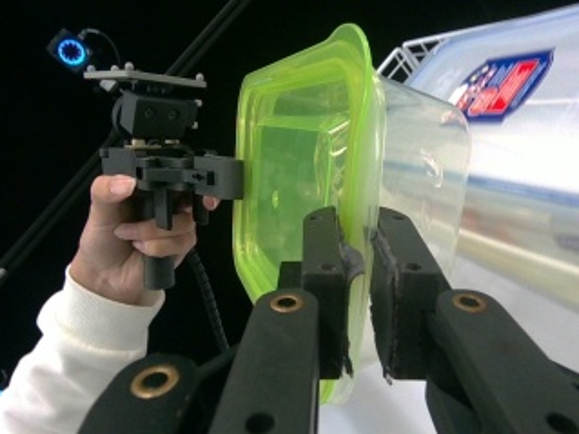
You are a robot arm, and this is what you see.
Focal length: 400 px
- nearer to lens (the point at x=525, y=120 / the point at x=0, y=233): point at x=525, y=120
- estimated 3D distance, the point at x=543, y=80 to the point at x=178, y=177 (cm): 21
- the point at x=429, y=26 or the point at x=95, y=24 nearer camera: point at x=95, y=24
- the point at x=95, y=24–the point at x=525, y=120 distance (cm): 108
